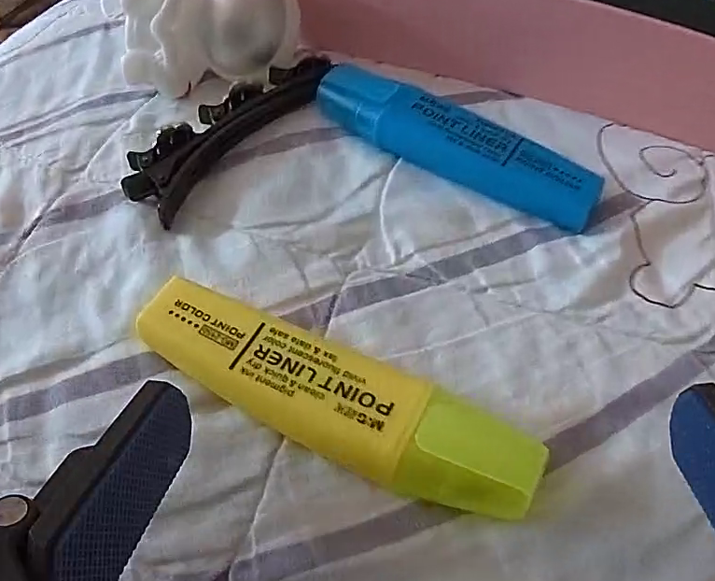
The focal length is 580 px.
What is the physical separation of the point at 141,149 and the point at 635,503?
189mm

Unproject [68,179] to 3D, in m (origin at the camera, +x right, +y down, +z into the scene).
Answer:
(-0.105, -0.036, 0.186)

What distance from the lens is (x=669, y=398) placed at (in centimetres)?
13.0

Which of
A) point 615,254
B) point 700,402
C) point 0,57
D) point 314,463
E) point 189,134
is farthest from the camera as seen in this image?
point 0,57

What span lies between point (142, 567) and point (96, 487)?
0.045 meters

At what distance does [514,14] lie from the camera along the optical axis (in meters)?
0.180

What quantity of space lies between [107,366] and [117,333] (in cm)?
1.0

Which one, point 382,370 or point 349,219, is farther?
point 349,219

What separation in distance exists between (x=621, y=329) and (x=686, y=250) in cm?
4.0

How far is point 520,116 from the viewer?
0.197 meters

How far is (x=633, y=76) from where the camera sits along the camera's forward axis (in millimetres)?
178

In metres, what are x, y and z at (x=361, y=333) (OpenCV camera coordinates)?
(0.001, 0.011, 0.148)

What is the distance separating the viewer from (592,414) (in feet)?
0.430

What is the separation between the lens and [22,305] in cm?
15.5

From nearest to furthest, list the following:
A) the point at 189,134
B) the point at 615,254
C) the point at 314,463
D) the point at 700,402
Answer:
the point at 700,402, the point at 314,463, the point at 615,254, the point at 189,134

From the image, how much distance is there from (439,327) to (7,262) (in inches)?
5.47

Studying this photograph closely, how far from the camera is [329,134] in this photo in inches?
7.65

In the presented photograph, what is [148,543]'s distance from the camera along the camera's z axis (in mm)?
117

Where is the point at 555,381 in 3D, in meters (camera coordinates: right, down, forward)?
(0.049, 0.024, 0.137)

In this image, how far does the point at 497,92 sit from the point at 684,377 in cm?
13.0

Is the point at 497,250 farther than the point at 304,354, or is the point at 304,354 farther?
the point at 497,250

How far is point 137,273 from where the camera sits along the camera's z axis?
0.161 meters
